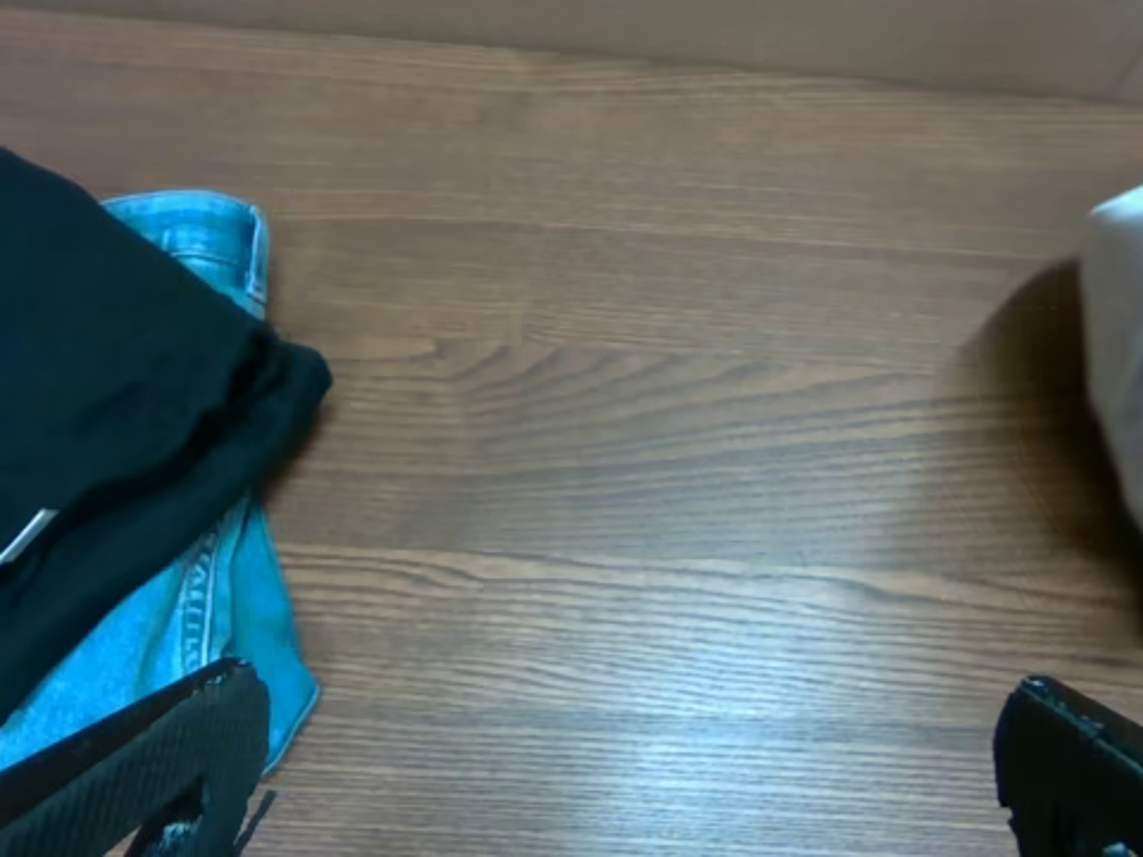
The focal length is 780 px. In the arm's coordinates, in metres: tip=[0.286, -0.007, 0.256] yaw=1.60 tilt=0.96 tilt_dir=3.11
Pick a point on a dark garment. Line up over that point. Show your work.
Dark garment: at (94, 393)
Going straight down, the gripper lands at: (578, 809)
Error right in the image ≈ -0.213 m
Error up in the image ≈ 0.149 m
Image right, in the arm's axes = (cos(yaw), sin(yaw)) = (cos(1.60), sin(1.60)) = (-0.029, 1.000)
Image up, in the arm's axes = (-sin(yaw), cos(yaw)) = (-1.000, -0.029)
Move = error right × image right + error up × image up = -0.213 × (-0.029, 1.000) + 0.149 × (-1.000, -0.029) = (-0.143, -0.217) m
Goal = tip + move = (0.286, -0.007) + (-0.143, -0.217) = (0.143, -0.224) m
Distance to move = √((-0.143)² + (-0.217)²) = 0.260 m
Already lined up (within 0.02 m)? 0.260 ≥ 0.02, so no
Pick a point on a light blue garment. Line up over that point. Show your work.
Light blue garment: at (210, 610)
Going straight down, the gripper lands at: (578, 809)
Error right in the image ≈ -0.158 m
Error up in the image ≈ 0.071 m
Image right, in the arm's axes = (cos(yaw), sin(yaw)) = (cos(1.60), sin(1.60)) = (-0.029, 1.000)
Image up, in the arm's axes = (-sin(yaw), cos(yaw)) = (-1.000, -0.029)
Move = error right × image right + error up × image up = -0.158 × (-0.029, 1.000) + 0.071 × (-1.000, -0.029) = (-0.066, -0.160) m
Goal = tip + move = (0.286, -0.007) + (-0.066, -0.160) = (0.220, -0.167) m
Distance to move = √((-0.066)² + (-0.160)²) = 0.173 m
Already lined up (within 0.02 m)? 0.173 ≥ 0.02, so no
